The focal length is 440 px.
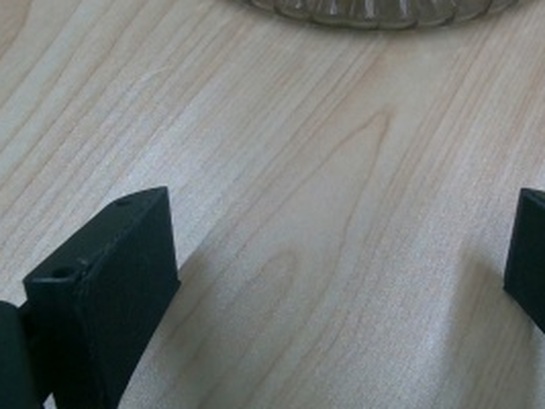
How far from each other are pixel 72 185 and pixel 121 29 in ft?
0.18

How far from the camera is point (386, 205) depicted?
109 mm

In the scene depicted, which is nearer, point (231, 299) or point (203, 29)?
point (231, 299)

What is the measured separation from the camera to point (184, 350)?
0.10 m

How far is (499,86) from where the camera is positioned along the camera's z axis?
0.12m

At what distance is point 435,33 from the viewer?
5.25 inches

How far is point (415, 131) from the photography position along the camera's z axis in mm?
118

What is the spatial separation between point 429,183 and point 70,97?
102mm

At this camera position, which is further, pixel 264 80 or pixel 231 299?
pixel 264 80

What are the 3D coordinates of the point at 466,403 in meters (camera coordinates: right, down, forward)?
(0.040, 0.041, 0.087)

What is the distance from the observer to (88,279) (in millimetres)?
63

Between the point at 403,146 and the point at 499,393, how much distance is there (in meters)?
0.06

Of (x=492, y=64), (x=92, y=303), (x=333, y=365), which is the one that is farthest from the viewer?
(x=492, y=64)

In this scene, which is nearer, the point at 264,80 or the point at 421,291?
the point at 421,291

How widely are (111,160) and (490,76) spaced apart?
0.358 feet

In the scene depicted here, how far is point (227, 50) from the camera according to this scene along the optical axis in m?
0.14

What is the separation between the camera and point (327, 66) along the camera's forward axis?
130 mm

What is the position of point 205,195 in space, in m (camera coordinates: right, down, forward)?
(-0.017, -0.002, 0.114)

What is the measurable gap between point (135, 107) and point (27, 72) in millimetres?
36

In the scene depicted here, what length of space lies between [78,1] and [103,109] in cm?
4.7

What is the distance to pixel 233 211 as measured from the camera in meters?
0.11

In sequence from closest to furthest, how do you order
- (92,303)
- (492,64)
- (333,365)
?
(92,303) < (333,365) < (492,64)

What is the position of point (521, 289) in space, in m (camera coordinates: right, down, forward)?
(0.052, 0.018, 0.088)
